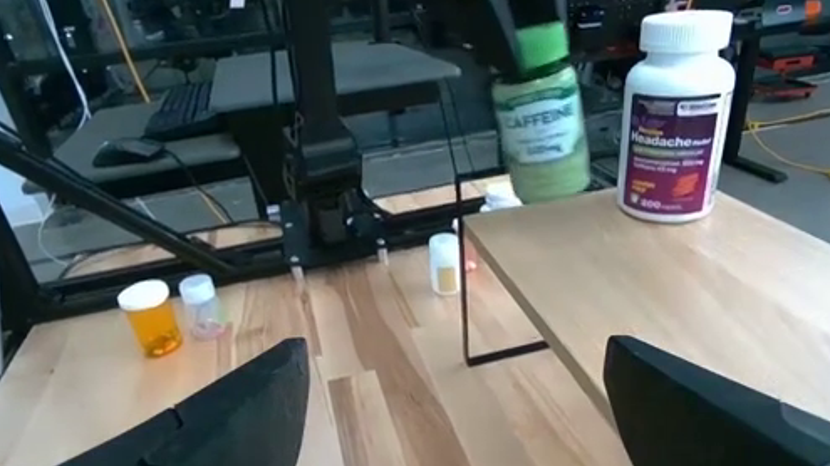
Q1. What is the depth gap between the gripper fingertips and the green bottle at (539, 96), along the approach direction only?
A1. That'd be 26 centimetres.

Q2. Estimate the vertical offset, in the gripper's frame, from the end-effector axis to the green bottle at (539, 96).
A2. The gripper should go 4 centimetres up.

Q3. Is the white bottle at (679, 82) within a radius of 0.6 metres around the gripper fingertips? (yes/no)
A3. Yes.

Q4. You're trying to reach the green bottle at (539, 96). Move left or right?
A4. Easy: right.

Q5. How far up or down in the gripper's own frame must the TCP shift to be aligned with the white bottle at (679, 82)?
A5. The gripper should go 5 centimetres up.

